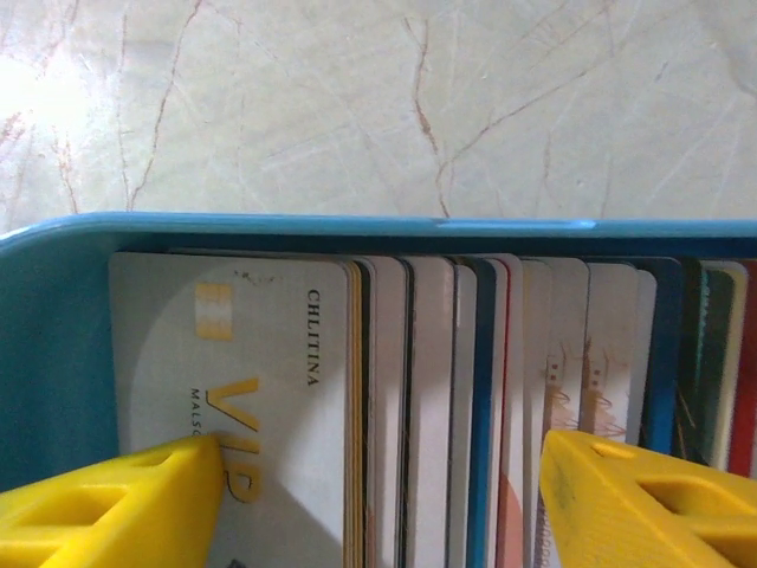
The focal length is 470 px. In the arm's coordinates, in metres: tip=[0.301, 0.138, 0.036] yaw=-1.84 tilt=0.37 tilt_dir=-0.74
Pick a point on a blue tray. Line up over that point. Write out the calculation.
Blue tray: pixel (47, 355)
Where the gripper would land: (380, 460)
Gap right in the picture ≈ -0.063 m
Gap up in the picture ≈ 0.023 m
Picture right, in the arm's axes = (cos(yaw), sin(yaw)) = (cos(-1.84), sin(-1.84)) = (-0.266, -0.964)
Picture up, in the arm's axes = (-sin(yaw), cos(yaw)) = (0.964, -0.266)
Move = gap right * picture right + gap up * picture up = -0.063 * (-0.266, -0.964) + 0.023 * (0.964, -0.266) = (0.039, 0.055) m
Target = tip + move = (0.301, 0.138) + (0.039, 0.055) = (0.340, 0.193) m
Distance to move = sqrt(0.039^2 + 0.055^2) = 0.067 m
Already lined up (within 0.02 m)? 0.067 >= 0.02, so no
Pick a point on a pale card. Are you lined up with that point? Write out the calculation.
Pale card: pixel (254, 343)
Where the gripper would land: (380, 460)
Gap right in the picture ≈ -0.023 m
Gap up in the picture ≈ 0.025 m
Picture right, in the arm's axes = (cos(yaw), sin(yaw)) = (cos(-1.84), sin(-1.84)) = (-0.266, -0.964)
Picture up, in the arm's axes = (-sin(yaw), cos(yaw)) = (0.964, -0.266)
Move = gap right * picture right + gap up * picture up = -0.023 * (-0.266, -0.964) + 0.025 * (0.964, -0.266) = (0.030, 0.016) m
Target = tip + move = (0.301, 0.138) + (0.030, 0.016) = (0.331, 0.154) m
Distance to move = sqrt(0.030^2 + 0.016^2) = 0.034 m
Lined up (within 0.02 m)? 0.034 >= 0.02, so no
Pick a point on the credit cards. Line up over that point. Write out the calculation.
Credit cards: pixel (451, 402)
Where the gripper would land: (380, 460)
Gap right in the picture ≈ 0.014 m
Gap up in the picture ≈ 0.012 m
Picture right, in the arm's axes = (cos(yaw), sin(yaw)) = (cos(-1.84), sin(-1.84)) = (-0.266, -0.964)
Picture up, in the arm's axes = (-sin(yaw), cos(yaw)) = (0.964, -0.266)
Move = gap right * picture right + gap up * picture up = 0.014 * (-0.266, -0.964) + 0.012 * (0.964, -0.266) = (0.008, -0.017) m
Target = tip + move = (0.301, 0.138) + (0.008, -0.017) = (0.309, 0.121) m
Distance to move = sqrt(0.008^2 + (-0.017)^2) = 0.019 m
Already lined up (within 0.02 m)? 0.019 < 0.02, so yes
